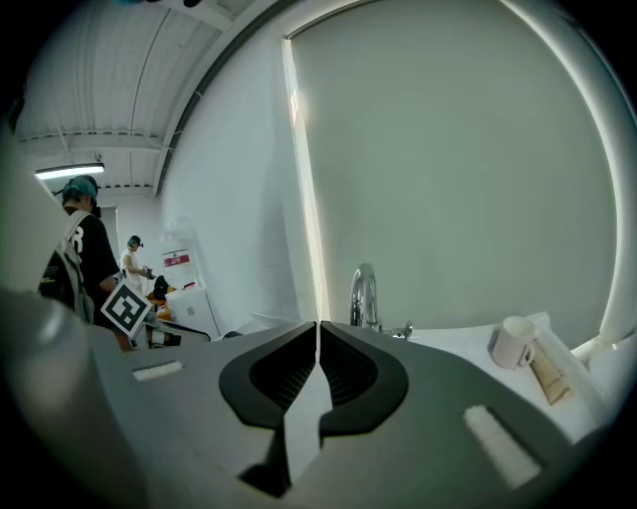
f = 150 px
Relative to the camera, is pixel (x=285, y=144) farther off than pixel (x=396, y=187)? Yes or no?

yes

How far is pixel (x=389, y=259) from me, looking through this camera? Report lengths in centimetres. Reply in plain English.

The depth of pixel (x=389, y=259) is 45.5 cm.

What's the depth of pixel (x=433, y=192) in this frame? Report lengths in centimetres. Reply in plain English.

The photo places pixel (x=433, y=192) at a depth of 36.3 cm.

